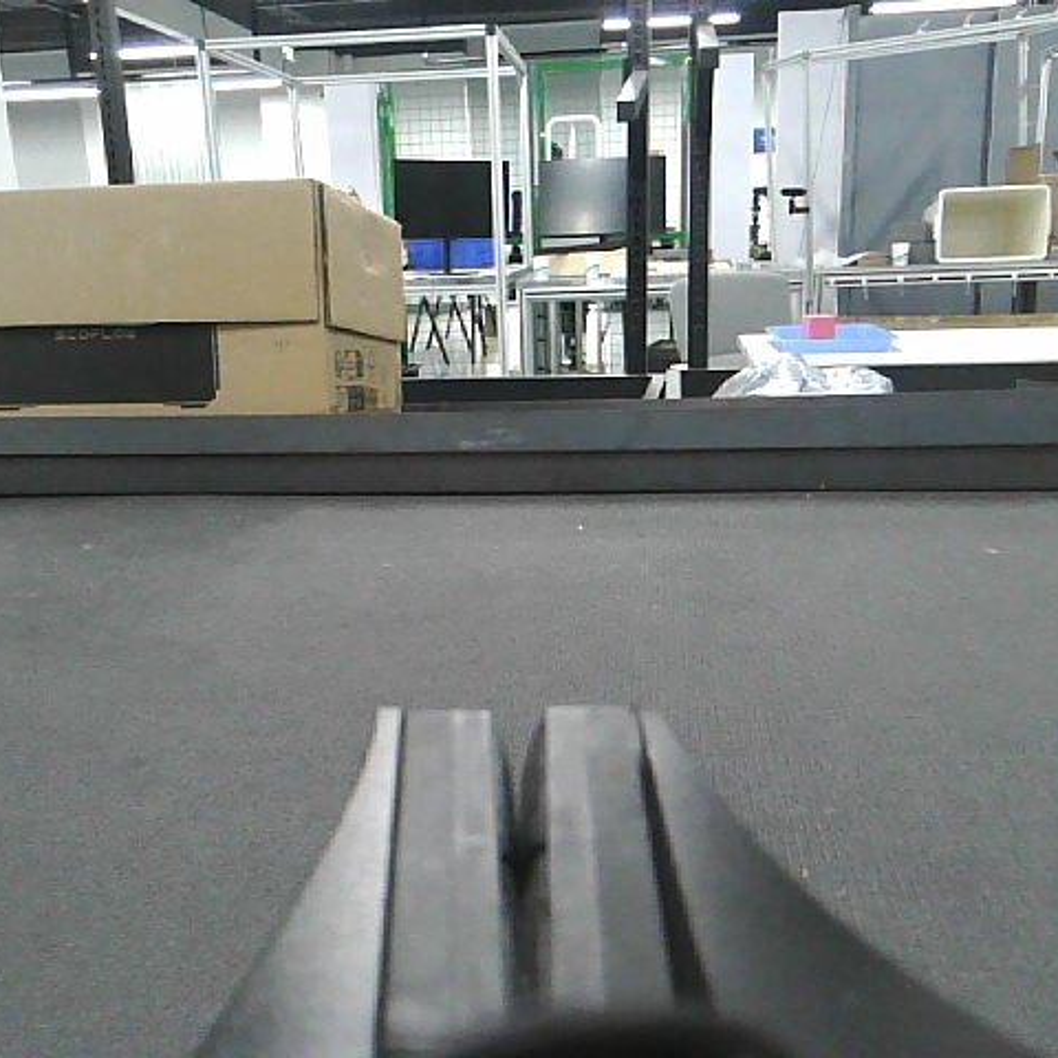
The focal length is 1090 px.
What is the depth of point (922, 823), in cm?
43.5
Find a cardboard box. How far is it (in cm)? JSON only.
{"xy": [267, 281], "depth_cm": 98.5}
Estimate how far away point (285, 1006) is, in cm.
7.4
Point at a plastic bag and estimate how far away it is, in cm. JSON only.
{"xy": [776, 373], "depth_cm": 161.4}
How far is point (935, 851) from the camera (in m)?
0.416
